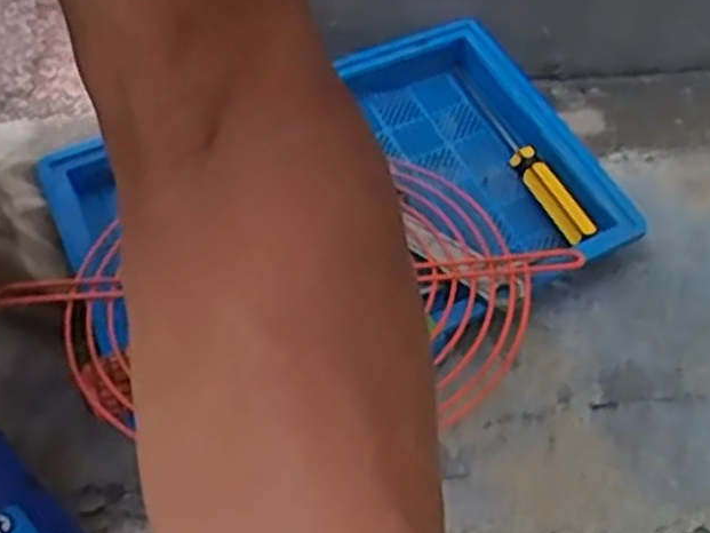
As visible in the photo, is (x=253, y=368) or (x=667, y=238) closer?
(x=253, y=368)

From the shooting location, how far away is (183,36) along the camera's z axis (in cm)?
21.8

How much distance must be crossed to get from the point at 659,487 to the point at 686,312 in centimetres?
9.8

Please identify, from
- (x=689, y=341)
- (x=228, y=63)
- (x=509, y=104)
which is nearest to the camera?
(x=228, y=63)

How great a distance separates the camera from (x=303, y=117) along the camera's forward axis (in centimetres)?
24.6

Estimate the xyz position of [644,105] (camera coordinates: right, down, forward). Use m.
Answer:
(0.179, -0.100, 0.546)

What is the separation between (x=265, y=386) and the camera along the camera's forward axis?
226mm

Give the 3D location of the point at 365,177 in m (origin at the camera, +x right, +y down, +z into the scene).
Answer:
(0.003, -0.025, 0.254)

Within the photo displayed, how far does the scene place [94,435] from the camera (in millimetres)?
492

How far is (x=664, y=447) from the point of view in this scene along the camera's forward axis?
42.3 cm

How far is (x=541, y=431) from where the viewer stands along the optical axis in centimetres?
43.9

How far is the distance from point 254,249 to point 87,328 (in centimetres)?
24.1

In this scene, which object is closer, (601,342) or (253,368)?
(253,368)

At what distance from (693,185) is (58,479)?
37.8 centimetres

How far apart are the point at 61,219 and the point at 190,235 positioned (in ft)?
0.951

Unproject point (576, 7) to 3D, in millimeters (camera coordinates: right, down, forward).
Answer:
(132, -155, 528)

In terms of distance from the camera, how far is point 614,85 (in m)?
0.561

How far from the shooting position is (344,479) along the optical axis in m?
0.219

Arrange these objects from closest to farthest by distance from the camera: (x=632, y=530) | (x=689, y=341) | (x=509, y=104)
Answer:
1. (x=632, y=530)
2. (x=689, y=341)
3. (x=509, y=104)

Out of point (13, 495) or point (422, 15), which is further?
point (422, 15)

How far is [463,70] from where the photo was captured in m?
0.555

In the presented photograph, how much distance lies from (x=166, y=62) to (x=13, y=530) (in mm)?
269

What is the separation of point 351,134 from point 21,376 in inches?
13.92
